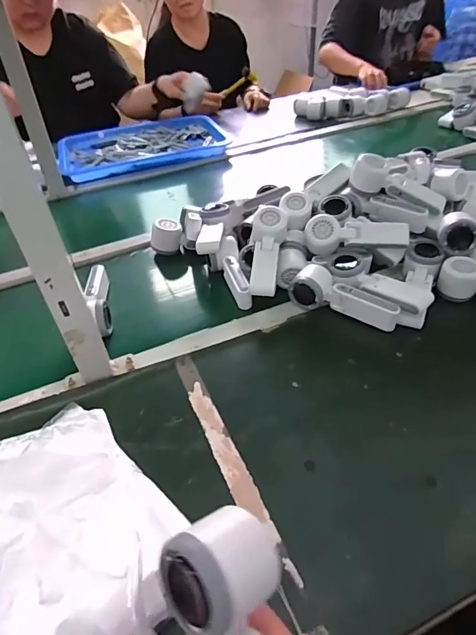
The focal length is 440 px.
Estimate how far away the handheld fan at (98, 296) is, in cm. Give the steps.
Endpoints: (96, 264), (102, 337)
Real size ~ 12.1 cm
Apparent size = sqrt((102 - 96)**2 + (337 - 264)**2) = 73 px
Depth = focal length * real size / apparent size = 440 * 12.1 / 73 = 72.9 cm
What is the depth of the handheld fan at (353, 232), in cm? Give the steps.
Endpoints: (304, 234), (409, 235)
Real size ~ 17.7 cm
Apparent size = sqrt((409 - 304)**2 + (235 - 234)**2) = 105 px
Depth = focal length * real size / apparent size = 440 * 17.7 / 105 = 74.2 cm
